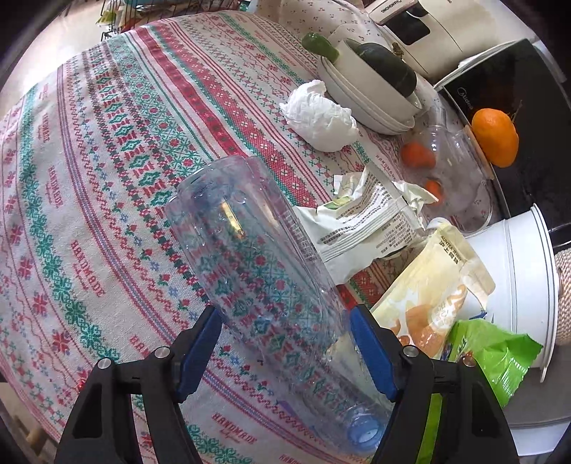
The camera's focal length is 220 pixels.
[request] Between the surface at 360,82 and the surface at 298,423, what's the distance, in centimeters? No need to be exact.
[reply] approximately 34cm
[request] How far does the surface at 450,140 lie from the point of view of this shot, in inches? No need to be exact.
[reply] approximately 8in
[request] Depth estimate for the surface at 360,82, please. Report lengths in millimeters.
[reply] approximately 192mm
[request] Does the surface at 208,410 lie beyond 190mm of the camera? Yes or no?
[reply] no
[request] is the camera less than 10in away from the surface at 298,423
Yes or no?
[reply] yes
